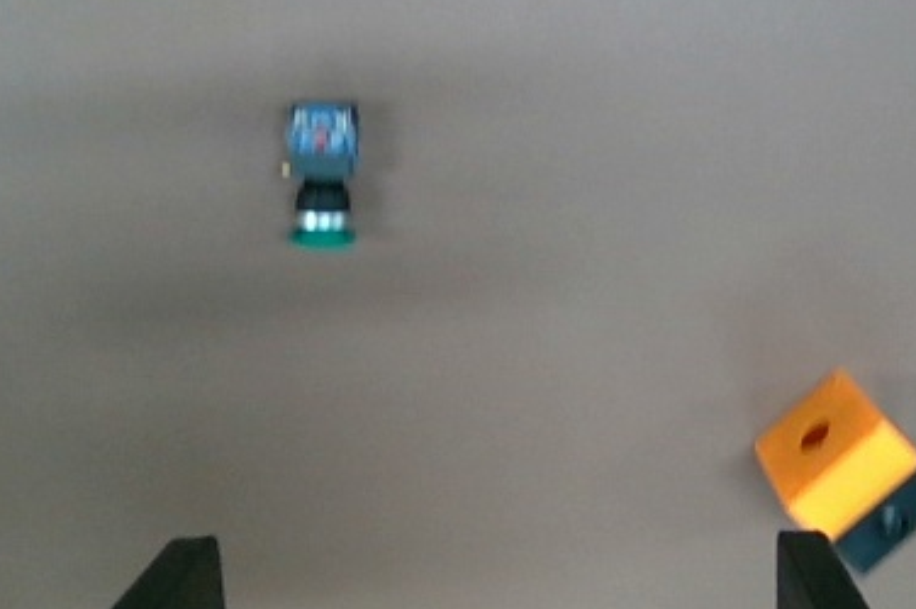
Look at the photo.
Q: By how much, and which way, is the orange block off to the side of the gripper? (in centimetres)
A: 16.1 to the right
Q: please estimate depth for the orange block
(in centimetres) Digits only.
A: 51.7
